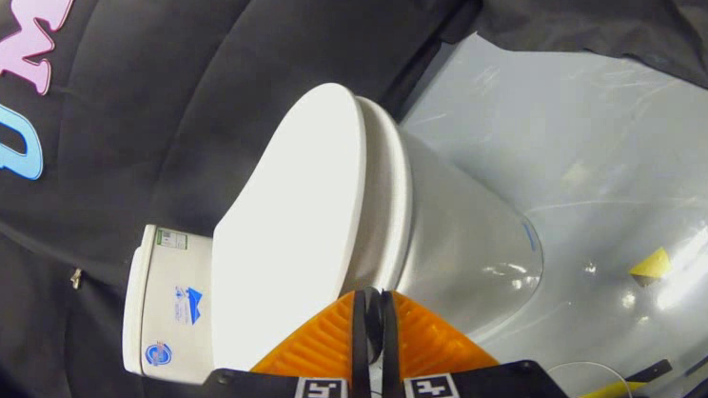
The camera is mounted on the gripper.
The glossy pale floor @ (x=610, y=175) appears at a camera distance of 430 millimetres.
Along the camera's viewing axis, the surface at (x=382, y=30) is 732 millimetres out.
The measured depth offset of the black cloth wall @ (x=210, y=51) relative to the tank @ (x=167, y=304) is 172 millimetres.
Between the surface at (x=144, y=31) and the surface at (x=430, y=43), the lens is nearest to the surface at (x=144, y=31).
